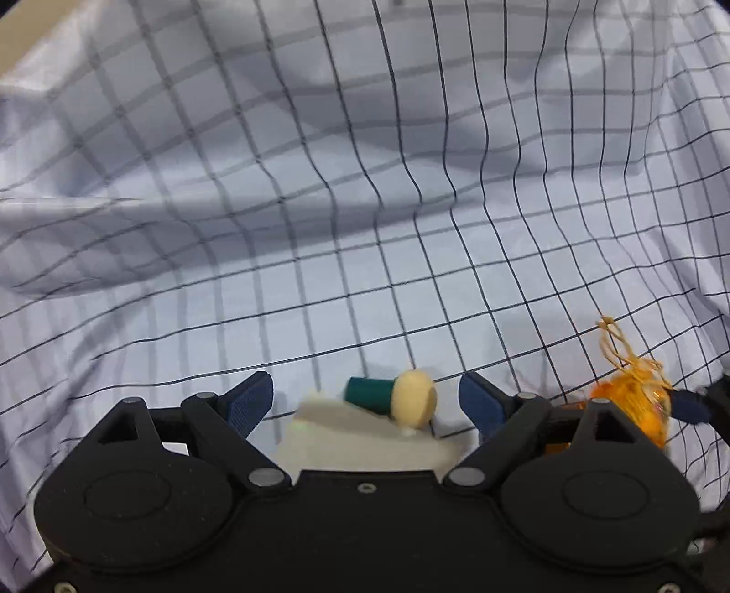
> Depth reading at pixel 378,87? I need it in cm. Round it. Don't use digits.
twenty-three centimetres
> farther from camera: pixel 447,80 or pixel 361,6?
pixel 447,80
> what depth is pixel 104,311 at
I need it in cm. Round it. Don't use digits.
twenty-four centimetres
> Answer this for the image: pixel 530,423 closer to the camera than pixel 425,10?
yep
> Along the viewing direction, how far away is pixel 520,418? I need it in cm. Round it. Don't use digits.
eight centimetres
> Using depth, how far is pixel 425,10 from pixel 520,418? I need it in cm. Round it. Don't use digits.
twenty-eight centimetres
